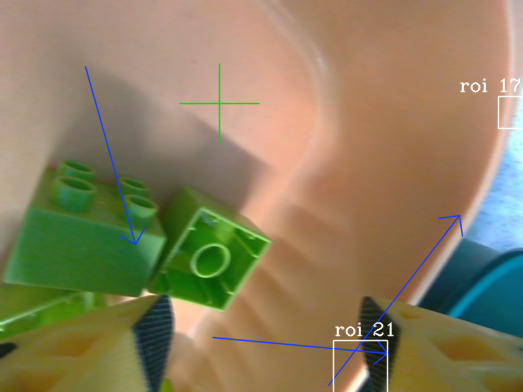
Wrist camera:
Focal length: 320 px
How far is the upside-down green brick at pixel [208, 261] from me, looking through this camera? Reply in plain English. 10.9 cm from the camera.
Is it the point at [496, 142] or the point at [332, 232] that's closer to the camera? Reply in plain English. the point at [496, 142]
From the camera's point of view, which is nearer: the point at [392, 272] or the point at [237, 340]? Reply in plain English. The point at [392, 272] is closer to the camera.
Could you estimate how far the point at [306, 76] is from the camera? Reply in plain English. Roughly 11.6 cm from the viewpoint.
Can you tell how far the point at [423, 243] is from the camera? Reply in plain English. About 9.6 cm from the camera.
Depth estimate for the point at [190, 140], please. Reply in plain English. Looks like 11.0 cm.
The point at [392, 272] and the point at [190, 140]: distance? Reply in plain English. Roughly 8.0 cm in a straight line.
